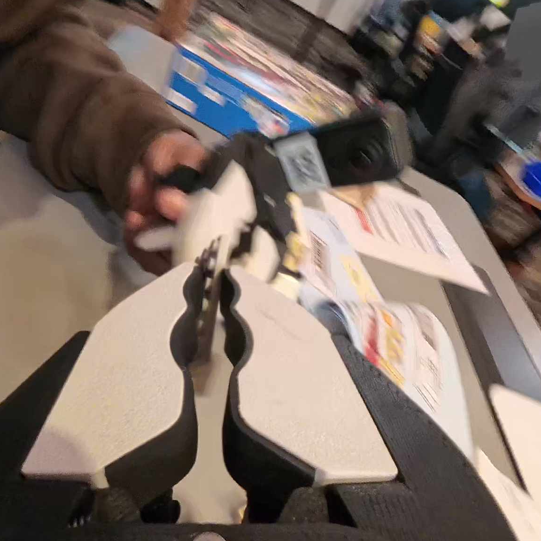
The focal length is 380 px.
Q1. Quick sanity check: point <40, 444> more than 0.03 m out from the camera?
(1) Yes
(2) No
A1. (1) Yes

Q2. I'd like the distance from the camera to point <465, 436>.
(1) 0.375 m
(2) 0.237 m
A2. (1) 0.375 m

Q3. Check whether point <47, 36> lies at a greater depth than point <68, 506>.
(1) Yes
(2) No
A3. (1) Yes

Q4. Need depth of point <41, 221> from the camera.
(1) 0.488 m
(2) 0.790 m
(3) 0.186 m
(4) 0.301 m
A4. (4) 0.301 m

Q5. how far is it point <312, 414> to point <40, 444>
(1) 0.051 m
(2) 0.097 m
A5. (1) 0.051 m

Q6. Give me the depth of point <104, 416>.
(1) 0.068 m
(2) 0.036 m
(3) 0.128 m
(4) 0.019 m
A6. (1) 0.068 m

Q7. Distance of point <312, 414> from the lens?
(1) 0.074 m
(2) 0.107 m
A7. (1) 0.074 m

